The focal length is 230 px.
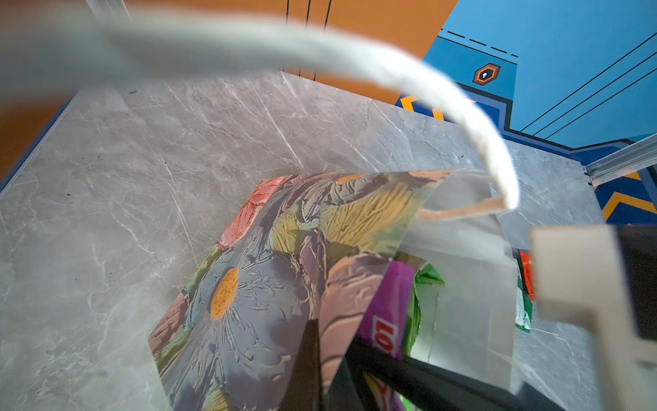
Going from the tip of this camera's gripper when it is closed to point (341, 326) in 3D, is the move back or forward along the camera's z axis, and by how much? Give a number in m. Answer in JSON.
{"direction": "back", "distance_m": 0.018}

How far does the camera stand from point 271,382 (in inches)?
4.03

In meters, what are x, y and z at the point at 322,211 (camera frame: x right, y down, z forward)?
(0.000, 0.005, 0.123)

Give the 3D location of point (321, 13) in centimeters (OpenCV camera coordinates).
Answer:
(-0.1, -32.4, 42.3)

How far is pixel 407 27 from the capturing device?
424 mm

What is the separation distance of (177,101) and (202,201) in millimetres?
196

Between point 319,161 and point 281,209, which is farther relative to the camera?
point 319,161

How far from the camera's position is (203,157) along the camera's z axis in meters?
0.391

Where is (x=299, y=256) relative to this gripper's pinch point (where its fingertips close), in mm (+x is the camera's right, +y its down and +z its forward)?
(-12, -24, 27)

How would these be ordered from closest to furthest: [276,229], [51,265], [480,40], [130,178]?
[276,229]
[51,265]
[130,178]
[480,40]

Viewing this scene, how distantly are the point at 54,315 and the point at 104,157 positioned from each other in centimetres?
20.8

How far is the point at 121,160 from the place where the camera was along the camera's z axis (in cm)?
36.0

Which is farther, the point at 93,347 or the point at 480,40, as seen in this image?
the point at 480,40

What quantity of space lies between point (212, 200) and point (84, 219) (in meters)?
0.165

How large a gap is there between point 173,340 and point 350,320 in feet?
0.659

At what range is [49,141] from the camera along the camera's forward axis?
0.347m

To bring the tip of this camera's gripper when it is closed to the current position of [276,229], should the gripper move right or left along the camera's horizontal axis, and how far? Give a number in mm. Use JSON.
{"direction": "left", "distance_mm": 31}

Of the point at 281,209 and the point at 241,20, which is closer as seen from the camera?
the point at 281,209

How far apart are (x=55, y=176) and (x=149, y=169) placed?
118mm

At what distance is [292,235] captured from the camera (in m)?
0.136

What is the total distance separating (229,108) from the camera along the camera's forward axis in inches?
17.35

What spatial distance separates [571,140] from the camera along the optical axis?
0.605 metres

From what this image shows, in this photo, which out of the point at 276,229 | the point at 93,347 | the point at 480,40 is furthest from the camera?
the point at 480,40

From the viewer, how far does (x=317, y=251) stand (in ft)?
0.359

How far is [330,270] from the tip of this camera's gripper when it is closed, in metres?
0.024

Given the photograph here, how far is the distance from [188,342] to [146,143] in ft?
1.098

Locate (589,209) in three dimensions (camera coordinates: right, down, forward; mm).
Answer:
(650, 19, 558)
